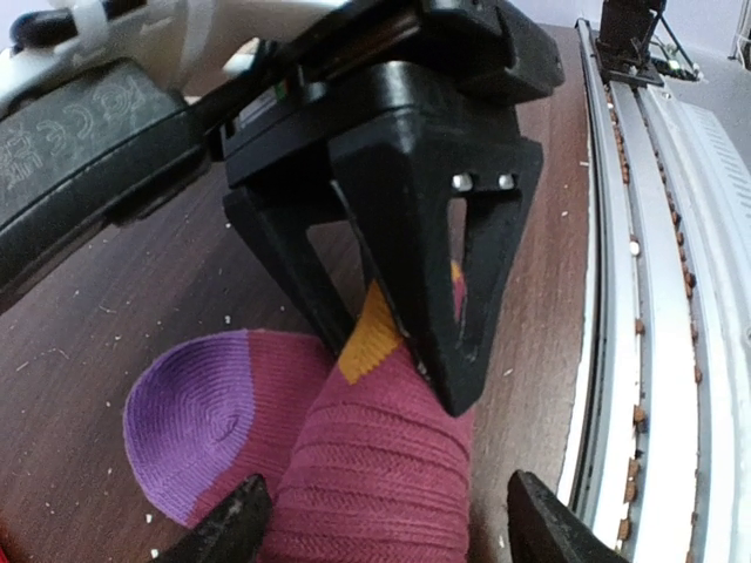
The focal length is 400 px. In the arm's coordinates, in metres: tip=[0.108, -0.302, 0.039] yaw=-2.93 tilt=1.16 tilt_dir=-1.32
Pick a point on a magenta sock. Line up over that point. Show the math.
Magenta sock: at (215, 413)
Where the gripper would land: (389, 494)
Error right in the picture ≈ -0.066 m
Error up in the picture ≈ 0.031 m
Picture right, in the arm's axes = (cos(yaw), sin(yaw)) = (cos(-2.93), sin(-2.93)) = (-0.978, -0.210)
Picture up, in the arm's axes = (-sin(yaw), cos(yaw)) = (0.210, -0.978)
Move = error right × picture right + error up × picture up = -0.066 × (-0.978, -0.210) + 0.031 × (0.210, -0.978) = (0.071, -0.016) m
Target = tip + move = (0.108, -0.302) + (0.071, -0.016) = (0.179, -0.318) m
Length of the move = √(0.071² + (-0.016)²) = 0.073 m
Lined up before the move (within 0.02 m)? 0.073 ≥ 0.02, so no
